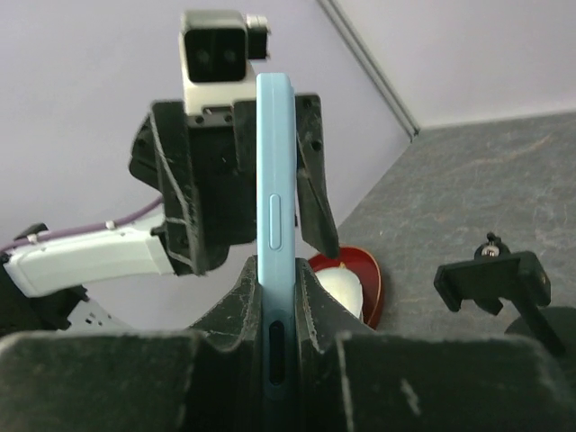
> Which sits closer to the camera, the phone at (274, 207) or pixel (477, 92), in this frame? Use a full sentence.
Of the two, the phone at (274, 207) and pixel (477, 92), the one nearest the camera is the phone at (274, 207).
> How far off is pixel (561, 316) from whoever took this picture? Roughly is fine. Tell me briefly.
The distance from the camera to pixel (561, 316) is 0.37 m.
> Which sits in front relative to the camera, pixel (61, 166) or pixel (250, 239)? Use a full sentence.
Measured from the camera, the closer of pixel (61, 166) and pixel (250, 239) is pixel (250, 239).
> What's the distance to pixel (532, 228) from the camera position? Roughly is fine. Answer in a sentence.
The distance between the camera and pixel (532, 228) comes out to 0.49 m.
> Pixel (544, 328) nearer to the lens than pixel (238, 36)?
no
